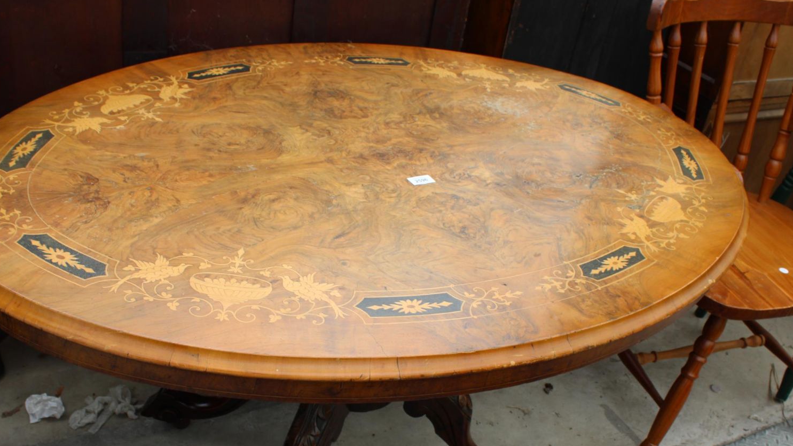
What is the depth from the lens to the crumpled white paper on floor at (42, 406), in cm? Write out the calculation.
Edges: (25, 407), (65, 407)
Real size across the view: about 11.4 cm
Size in pixels = 65 - 25 = 40 px
Focal length: about 730 px
Depth = focal length * real size / size in pixels = 730 * 11.4 / 40 = 208.1 cm
